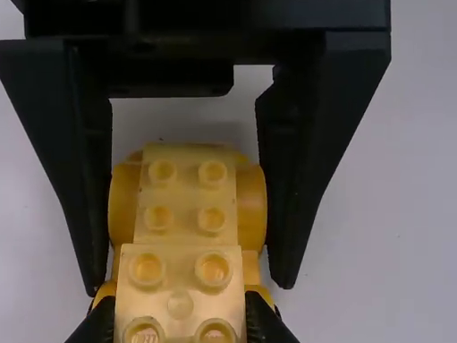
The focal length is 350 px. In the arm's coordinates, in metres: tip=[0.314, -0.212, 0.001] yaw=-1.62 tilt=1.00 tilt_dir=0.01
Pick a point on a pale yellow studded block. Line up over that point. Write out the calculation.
Pale yellow studded block: pixel (179, 305)
Going straight down, the gripper lands at: (180, 314)
Offset right in the image ≈ 0.001 m
Offset up in the image ≈ 0.000 m
Image right, in the arm's axes = (cos(yaw), sin(yaw)) = (cos(-1.62), sin(-1.62)) = (-0.049, -0.999)
Image up, in the arm's axes = (-sin(yaw), cos(yaw)) = (0.999, -0.049)
Move = offset right · image right + offset up · image up = 0.001 · (-0.049, -0.999) + 0.000 · (0.999, -0.049) = (0.000, -0.001) m
Target = tip + move = (0.314, -0.212) + (0.000, -0.001) = (0.314, -0.213) m
Distance to move = √(0.000² + (-0.001)²) = 0.001 m
Lined up already (within 0.02 m)? 0.001 < 0.02, so yes
